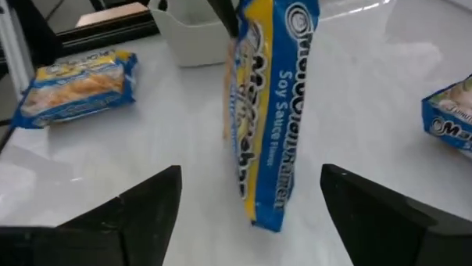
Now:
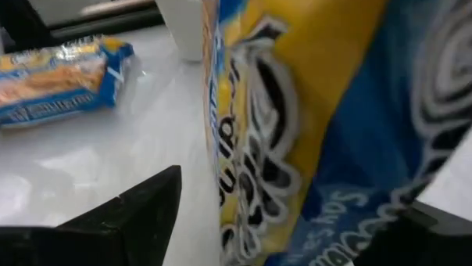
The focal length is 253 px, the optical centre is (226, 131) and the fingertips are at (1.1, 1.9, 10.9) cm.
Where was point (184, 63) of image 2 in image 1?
[178, 68]
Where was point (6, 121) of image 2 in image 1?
[58, 117]
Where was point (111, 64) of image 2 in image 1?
[126, 71]
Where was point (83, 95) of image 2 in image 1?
[113, 96]
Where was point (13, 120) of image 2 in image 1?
[63, 116]
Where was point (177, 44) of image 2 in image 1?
[173, 55]
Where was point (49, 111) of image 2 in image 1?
[89, 108]
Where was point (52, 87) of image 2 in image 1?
[91, 91]
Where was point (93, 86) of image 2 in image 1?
[119, 89]
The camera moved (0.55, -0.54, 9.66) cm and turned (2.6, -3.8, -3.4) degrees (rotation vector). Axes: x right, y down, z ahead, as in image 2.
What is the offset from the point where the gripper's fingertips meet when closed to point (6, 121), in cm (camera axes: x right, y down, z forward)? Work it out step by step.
Same point in image 1: (58, 117)
Lens distortion: small
Corrected for the turn = (58, 117) rotated by (-2.6, 3.8, 3.4) degrees = (82, 120)
Disparity in x = 82 - 6 = 76 px
Pixels from centre = 82 - 226 = -144 px
Depth = (focal length · move right - pixels from centre · move ahead) / disparity = (253 · 0.55 - (-144) · 9.66) / 76 = (139.15 - (-1391.04)) / 76 = 1530.19 / 76 = 20.1 cm
Right of the camera ≈ -17.7 cm
Down from the camera ≈ -0.8 cm
From the fingertips = (right, down, depth) - fingertips = (-17.7, -0.8, 20.1) - (1.1, 1.9, 10.9) = (-18.8, -2.7, 9.2) cm
Between the fingers? no
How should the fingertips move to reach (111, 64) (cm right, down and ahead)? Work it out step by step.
Same point in image 1: (126, 71)
Lens distortion: small
Corrected for the turn = (126, 71) rotated by (-2.6, 3.8, 3.4) degrees = (149, 79)
Disparity in x = 149 - 111 = 38 px
Pixels from centre = 149 - 226 = -77 px
Depth = (focal length · move right - pixels from centre · move ahead) / disparity = (253 · 0.55 - (-77) · 9.66) / 38 = (139.15 - (-743.82)) / 38 = 882.97 / 38 = 23.2 cm
Right of the camera = (x - centre x) · depth / focal length = (111 - 226) · 23.2 / 253 = -10.5 cm
Down from the camera = (y - centre y) · depth / focal length = (64 - 131) · 23.2 / 253 = -6.1 cm
From the fingertips = (right, down, depth) - fingertips = (-10.5, -6.1, 23.2) - (1.1, 1.9, 10.9) = (-11.6, -8.0, 12.3) cm
Between the fingers? no
